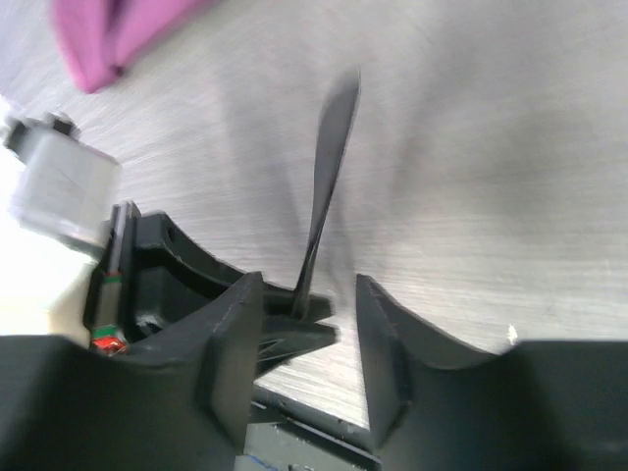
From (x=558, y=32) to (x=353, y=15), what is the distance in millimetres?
90

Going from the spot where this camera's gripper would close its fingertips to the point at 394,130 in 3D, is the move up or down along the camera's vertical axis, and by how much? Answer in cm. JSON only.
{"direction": "up", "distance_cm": 7.0}

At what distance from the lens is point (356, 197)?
0.711 ft

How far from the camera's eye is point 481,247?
0.179 m

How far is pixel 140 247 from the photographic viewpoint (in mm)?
161

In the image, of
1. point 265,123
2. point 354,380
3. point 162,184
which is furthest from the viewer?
point 162,184

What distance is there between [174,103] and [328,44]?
6.21 inches

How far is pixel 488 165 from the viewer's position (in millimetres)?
166

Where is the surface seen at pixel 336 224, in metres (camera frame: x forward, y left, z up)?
(0.233, -0.012, 0.007)

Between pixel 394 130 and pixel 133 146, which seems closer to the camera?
pixel 394 130

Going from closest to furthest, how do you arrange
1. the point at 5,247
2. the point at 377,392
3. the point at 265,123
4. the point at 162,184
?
the point at 377,392, the point at 5,247, the point at 265,123, the point at 162,184

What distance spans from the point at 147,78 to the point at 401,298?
0.880 feet

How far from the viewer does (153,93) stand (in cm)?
31.7

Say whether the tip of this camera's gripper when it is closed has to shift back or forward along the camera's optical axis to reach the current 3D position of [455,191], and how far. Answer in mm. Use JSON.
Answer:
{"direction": "forward", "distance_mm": 29}

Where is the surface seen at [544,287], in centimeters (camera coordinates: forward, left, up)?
(16.7, -10.0, -2.3)

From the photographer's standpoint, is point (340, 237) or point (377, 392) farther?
point (340, 237)

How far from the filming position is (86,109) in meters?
0.412

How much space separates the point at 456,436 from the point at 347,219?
183 millimetres

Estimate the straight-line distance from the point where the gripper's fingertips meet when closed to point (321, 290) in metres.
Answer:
0.112

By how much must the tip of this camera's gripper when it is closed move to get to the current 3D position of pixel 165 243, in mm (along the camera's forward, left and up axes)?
(13, 61, 14)

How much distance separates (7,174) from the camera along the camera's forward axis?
0.327 ft

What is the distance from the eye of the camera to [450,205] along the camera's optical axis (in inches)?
7.18

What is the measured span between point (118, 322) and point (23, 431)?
0.121 m

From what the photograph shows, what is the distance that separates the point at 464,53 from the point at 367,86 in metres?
0.049

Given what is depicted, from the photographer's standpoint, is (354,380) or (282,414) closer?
(354,380)

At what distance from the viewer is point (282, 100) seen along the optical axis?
230mm

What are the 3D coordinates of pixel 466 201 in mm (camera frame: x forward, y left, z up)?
(177, -70, 15)
